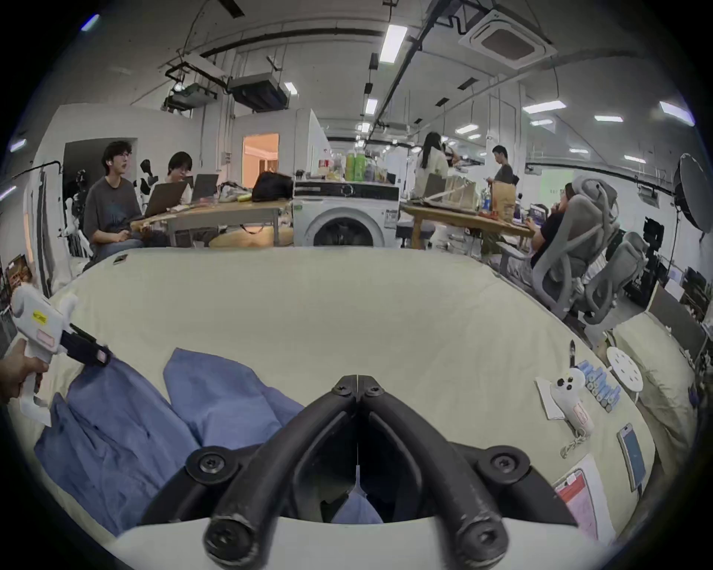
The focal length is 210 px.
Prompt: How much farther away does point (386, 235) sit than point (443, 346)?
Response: Point (386, 235) is farther by 32.8 inches.

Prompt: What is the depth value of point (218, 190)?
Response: Somewhere near 41.8 inches.

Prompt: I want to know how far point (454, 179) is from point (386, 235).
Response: About 23.0 inches, straight-line.

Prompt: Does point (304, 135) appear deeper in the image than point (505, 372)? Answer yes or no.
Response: Yes.

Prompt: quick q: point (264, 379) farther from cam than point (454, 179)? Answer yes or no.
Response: No.

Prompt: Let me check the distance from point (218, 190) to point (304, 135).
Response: It's about 201.8 inches.

